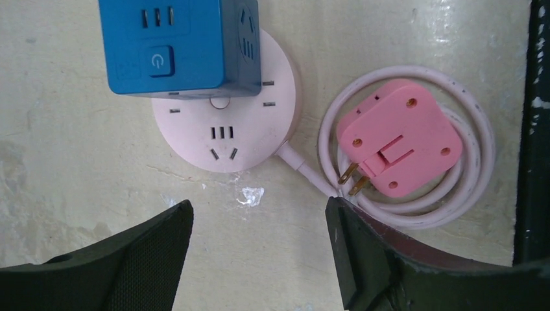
can u tell if the pink plug is left or right of gripper
right
How far must I translate sideways so my jaws align with the blue cube socket in cm? Round it. Say it as you would aloud.
three centimetres left
How much farther forward along the approach axis is the pink plug than the fingertips in cm? Round it. Say it as you would aloud.
three centimetres
